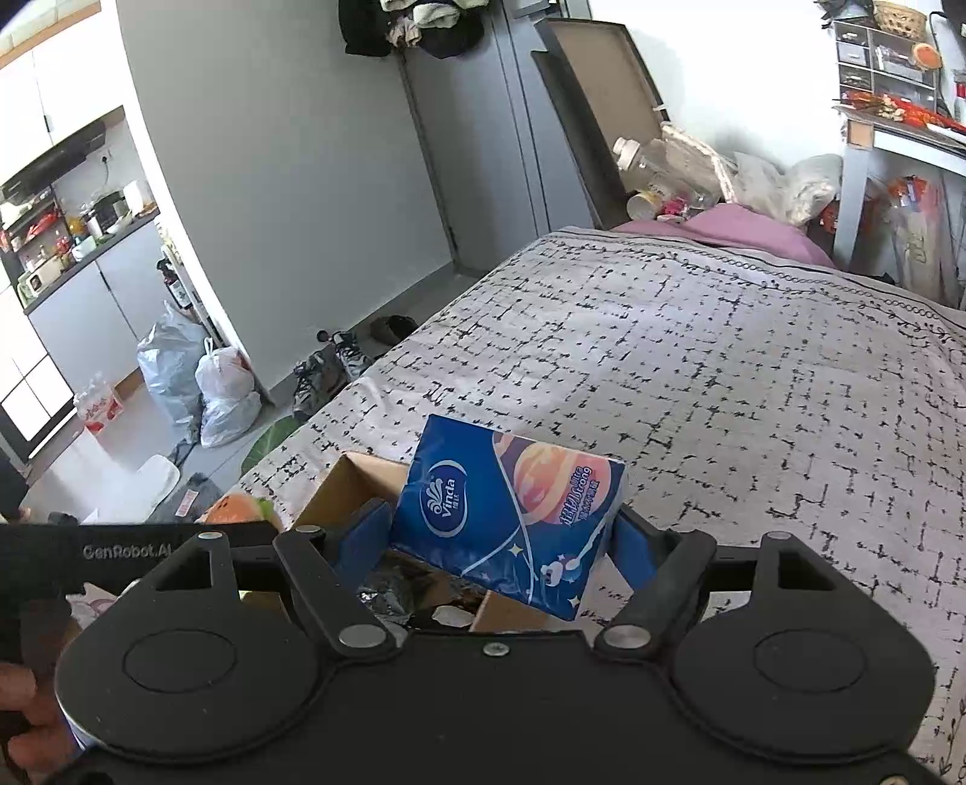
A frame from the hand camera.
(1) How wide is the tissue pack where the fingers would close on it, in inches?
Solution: About 1.7 in
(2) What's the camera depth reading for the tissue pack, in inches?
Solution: About 4.8 in
